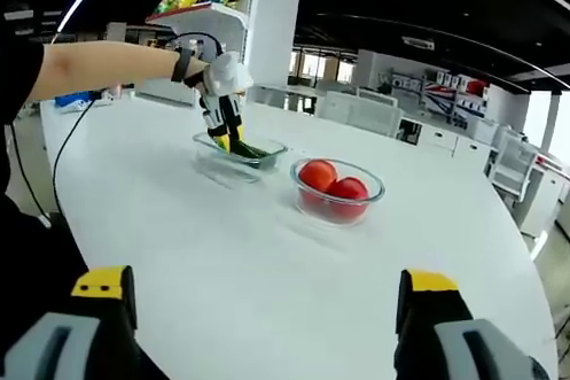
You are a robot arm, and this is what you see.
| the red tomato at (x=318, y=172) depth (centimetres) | 40.6 |
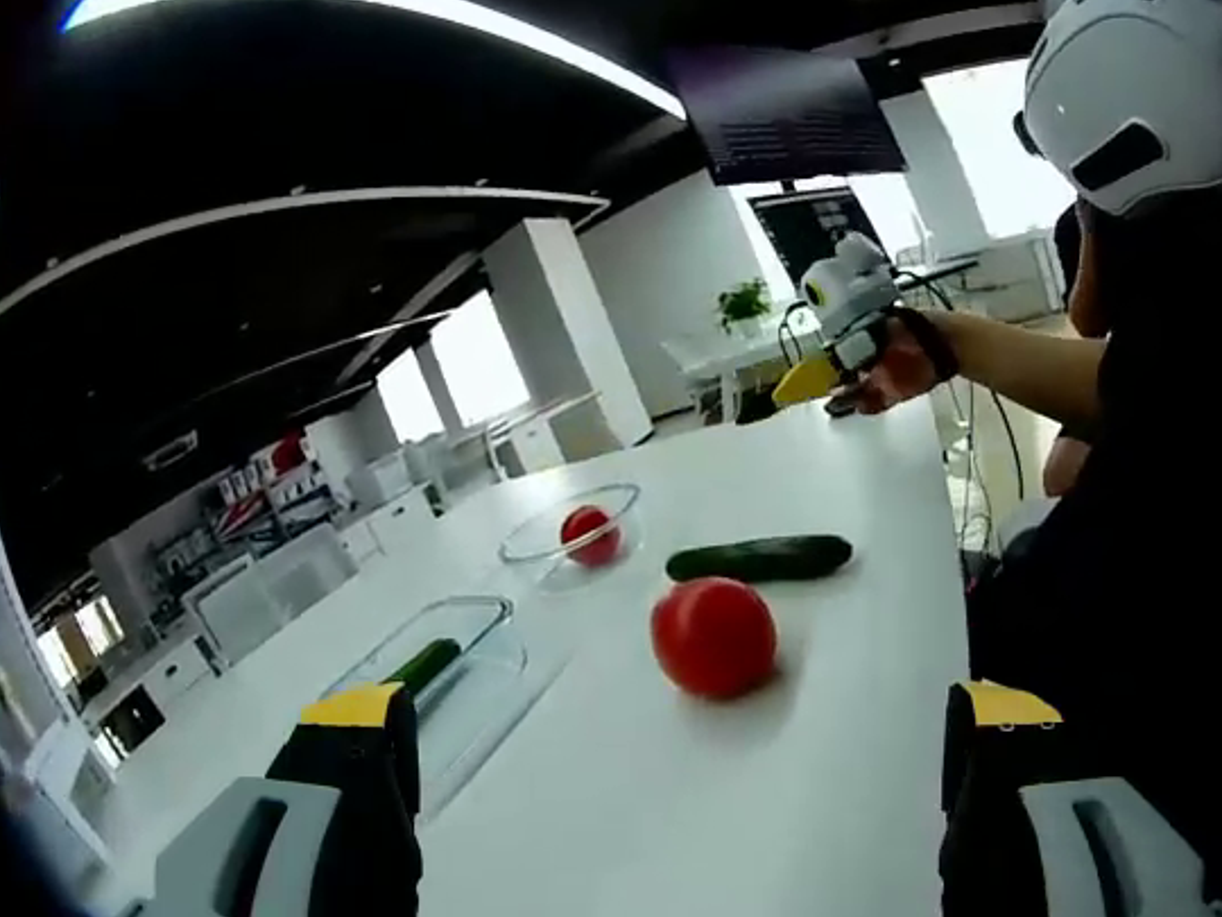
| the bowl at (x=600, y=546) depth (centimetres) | 46.1 |
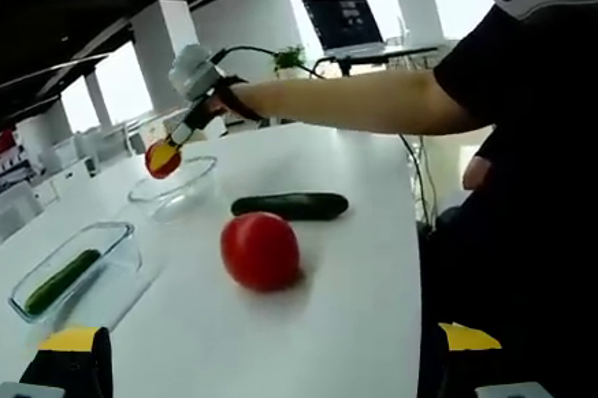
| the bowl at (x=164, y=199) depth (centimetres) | 40.9 |
